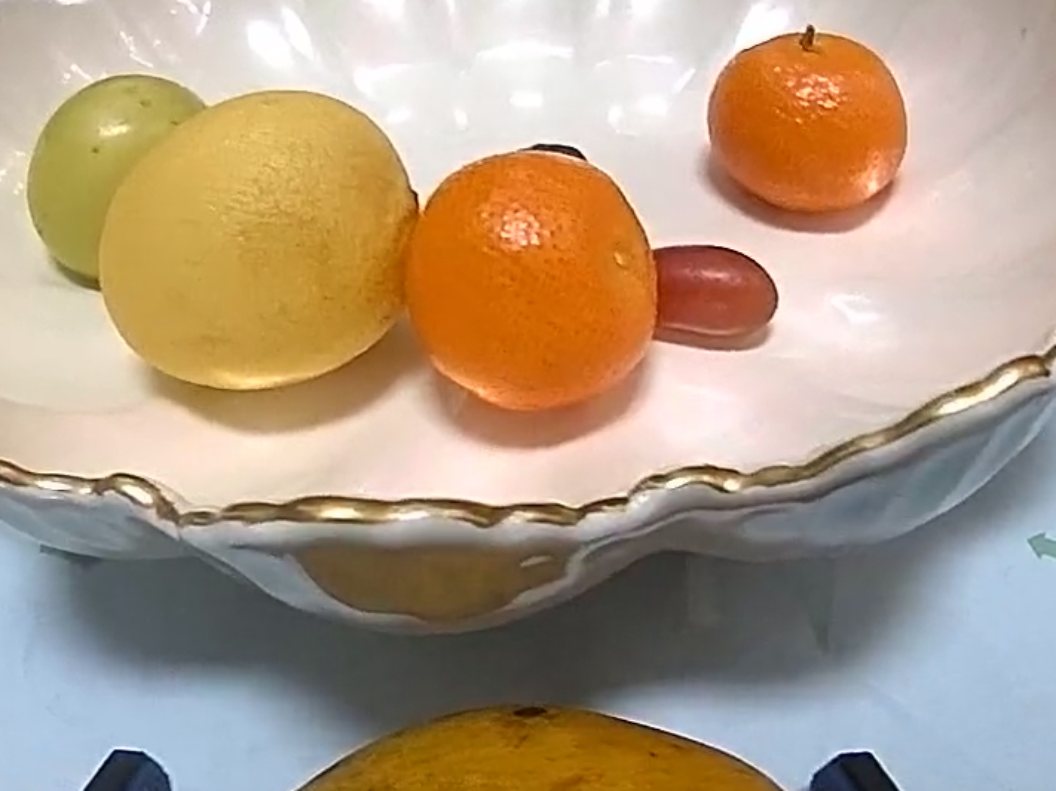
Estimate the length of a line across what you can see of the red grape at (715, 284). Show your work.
Actual size ≈ 2.0 cm
Edge pixels: (715, 245), (715, 348)
Size in the image = 348 − 245 = 103 px
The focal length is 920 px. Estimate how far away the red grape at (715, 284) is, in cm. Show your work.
Distance from the camera = focal length × actual size ÷ size in the image = 920 × 2.0 ÷ 103 = 17.9 cm
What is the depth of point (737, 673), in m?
0.137
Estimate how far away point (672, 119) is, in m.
0.230
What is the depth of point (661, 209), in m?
0.203
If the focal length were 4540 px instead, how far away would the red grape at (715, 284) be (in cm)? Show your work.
Distance from the camera = focal length × actual size ÷ size in the image = 4540 × 2.0 ÷ 103 = 88.2 cm
